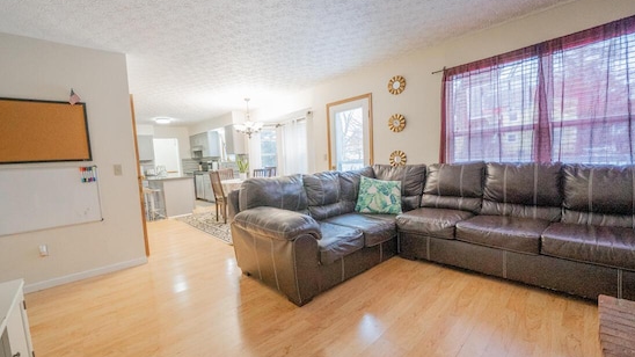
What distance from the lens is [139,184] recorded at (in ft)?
9.71

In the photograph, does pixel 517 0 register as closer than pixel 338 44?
Yes

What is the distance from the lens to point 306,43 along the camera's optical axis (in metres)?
2.97

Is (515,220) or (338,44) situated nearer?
(515,220)

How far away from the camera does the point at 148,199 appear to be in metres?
5.53

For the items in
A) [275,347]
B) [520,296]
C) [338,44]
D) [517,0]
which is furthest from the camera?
[338,44]

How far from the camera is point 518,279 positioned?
2231 millimetres

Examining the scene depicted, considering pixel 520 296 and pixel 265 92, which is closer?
pixel 520 296

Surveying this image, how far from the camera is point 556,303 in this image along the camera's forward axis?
6.61 feet

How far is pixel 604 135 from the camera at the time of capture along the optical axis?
8.31 ft

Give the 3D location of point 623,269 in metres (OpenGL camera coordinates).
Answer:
(1.95, -0.59, -1.85)

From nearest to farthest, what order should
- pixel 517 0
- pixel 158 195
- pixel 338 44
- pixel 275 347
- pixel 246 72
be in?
pixel 275 347
pixel 517 0
pixel 338 44
pixel 246 72
pixel 158 195

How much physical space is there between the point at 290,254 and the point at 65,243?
2413 mm

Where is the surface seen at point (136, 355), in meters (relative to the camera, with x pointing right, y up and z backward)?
(-1.11, -1.07, -1.49)

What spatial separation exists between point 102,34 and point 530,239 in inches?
160

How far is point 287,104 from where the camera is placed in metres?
5.38

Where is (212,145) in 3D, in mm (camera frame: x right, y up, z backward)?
(-3051, 946, -7280)

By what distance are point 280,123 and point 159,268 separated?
374cm

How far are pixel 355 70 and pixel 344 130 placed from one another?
956 mm

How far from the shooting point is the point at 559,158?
9.00 ft

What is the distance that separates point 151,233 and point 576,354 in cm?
497

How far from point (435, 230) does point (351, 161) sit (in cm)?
214

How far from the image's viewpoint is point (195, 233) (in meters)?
4.10
